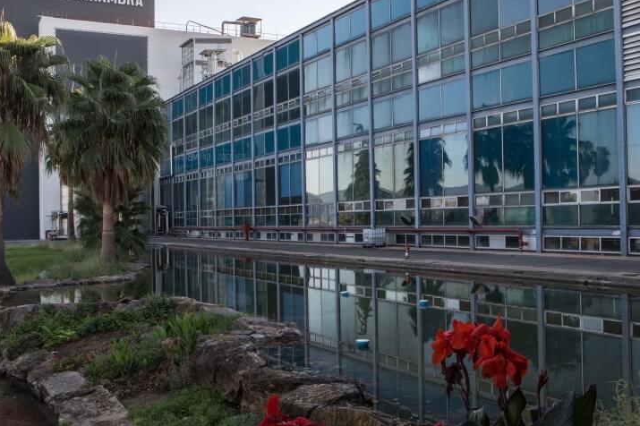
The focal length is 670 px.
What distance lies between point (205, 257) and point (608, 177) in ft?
72.9

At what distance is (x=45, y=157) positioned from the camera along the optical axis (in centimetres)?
2455

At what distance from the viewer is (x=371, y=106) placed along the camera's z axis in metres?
36.0

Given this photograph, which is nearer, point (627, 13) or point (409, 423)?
point (409, 423)

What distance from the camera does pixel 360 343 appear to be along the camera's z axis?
1059 centimetres

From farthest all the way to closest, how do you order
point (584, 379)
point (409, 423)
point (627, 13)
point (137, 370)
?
1. point (627, 13)
2. point (137, 370)
3. point (584, 379)
4. point (409, 423)

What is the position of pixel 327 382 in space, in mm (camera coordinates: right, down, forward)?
(74, 1654, 6560)

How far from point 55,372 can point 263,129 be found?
4024 centimetres

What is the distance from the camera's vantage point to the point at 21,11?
2789 inches

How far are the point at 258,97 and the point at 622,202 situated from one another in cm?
3277

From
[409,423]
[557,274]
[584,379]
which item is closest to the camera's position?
[409,423]

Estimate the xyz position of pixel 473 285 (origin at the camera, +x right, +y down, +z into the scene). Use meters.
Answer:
(4.27, 1.99, 18.37)

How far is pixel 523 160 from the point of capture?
26.3 metres

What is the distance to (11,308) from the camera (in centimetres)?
1442

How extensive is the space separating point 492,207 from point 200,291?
44.3 feet

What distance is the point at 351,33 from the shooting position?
3811 cm

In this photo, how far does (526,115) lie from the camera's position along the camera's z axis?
1031 inches

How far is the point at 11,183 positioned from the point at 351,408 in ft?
61.5

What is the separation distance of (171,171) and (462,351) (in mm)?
68902

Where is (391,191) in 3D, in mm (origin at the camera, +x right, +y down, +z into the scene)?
(3686, -1130, 34156)

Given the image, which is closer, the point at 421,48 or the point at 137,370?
the point at 137,370

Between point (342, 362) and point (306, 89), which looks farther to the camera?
point (306, 89)

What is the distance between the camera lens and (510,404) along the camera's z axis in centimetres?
275
